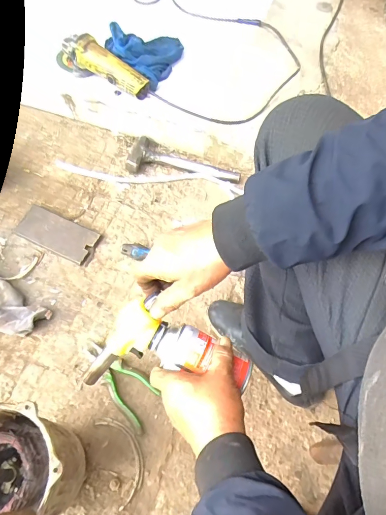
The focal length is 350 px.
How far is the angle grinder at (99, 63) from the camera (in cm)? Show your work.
Opposite edges: (61, 44), (149, 87)
Actual size across the line of sight: about 25.7 cm
Size in pixels = sqrt((149 - 61)^2 + (87 - 44)^2) = 98 px
Depth = focal length * actual size / size in pixels = 350 * 25.7 / 98 = 91.8 cm
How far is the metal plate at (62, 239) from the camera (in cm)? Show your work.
Opposite edges: (23, 217), (92, 250)
Actual size across the line of sight: about 18.5 cm
Size in pixels = sqrt((92 - 23)^2 + (250 - 217)^2) = 76 px
Depth = focal length * actual size / size in pixels = 350 * 18.5 / 76 = 85.2 cm
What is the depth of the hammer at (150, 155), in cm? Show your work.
Opposite edges: (125, 162), (239, 173)
Actual size across the line of sight: about 30.0 cm
Size in pixels = sqrt((239 - 125)^2 + (173 - 162)^2) = 115 px
Depth = focal length * actual size / size in pixels = 350 * 30.0 / 115 = 91.3 cm
